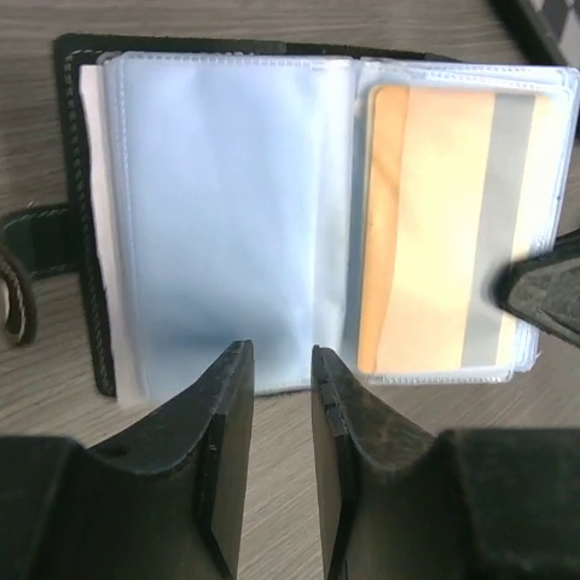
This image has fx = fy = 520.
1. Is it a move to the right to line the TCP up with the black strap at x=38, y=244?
No
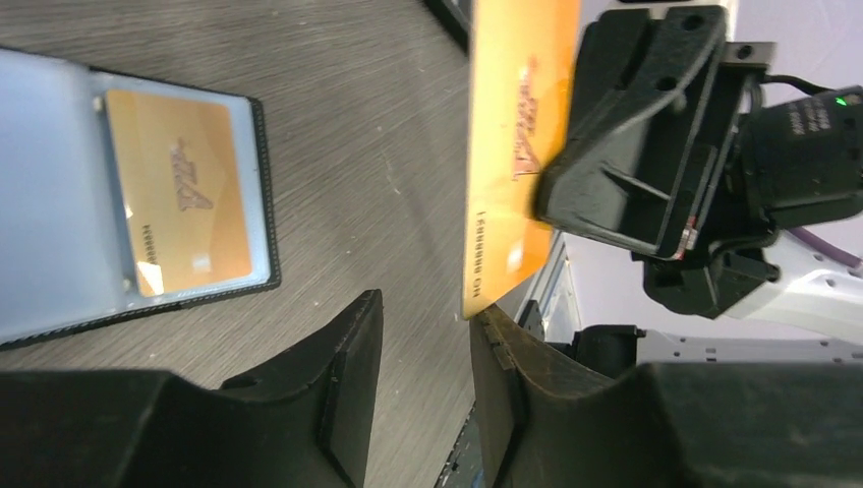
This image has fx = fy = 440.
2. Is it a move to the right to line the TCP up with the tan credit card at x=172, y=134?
No
